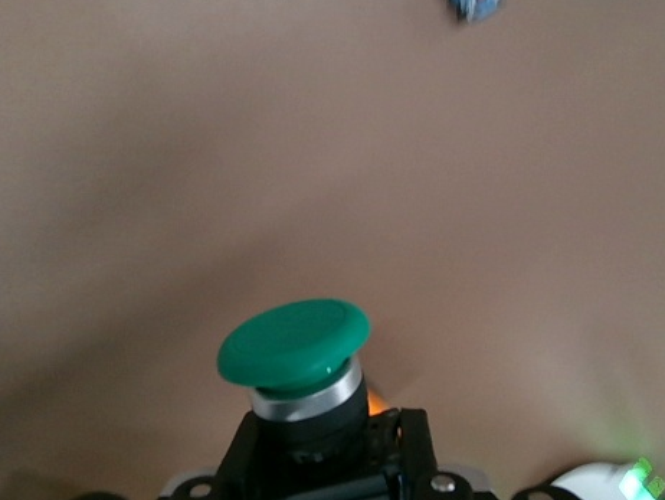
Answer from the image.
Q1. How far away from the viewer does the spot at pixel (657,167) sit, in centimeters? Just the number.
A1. 52.1

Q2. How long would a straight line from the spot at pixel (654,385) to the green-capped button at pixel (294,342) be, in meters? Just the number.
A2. 0.652

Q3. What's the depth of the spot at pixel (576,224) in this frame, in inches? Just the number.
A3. 20.9

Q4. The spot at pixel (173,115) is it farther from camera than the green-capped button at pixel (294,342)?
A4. Yes

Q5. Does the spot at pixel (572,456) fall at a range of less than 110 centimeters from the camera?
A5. Yes

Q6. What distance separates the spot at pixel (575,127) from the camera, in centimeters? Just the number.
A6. 48.8

